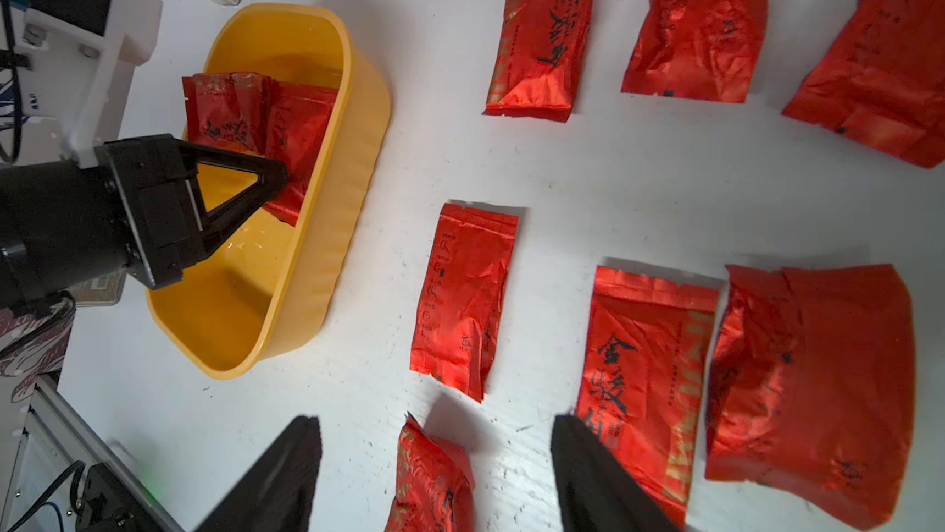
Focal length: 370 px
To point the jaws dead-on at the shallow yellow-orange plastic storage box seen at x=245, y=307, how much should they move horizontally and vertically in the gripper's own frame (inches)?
6.4 in to the left, then 4.6 in down
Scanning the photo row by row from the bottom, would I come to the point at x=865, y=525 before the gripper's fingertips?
yes
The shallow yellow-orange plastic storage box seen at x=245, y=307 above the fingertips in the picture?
yes
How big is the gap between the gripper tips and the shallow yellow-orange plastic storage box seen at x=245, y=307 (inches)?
11.0 in
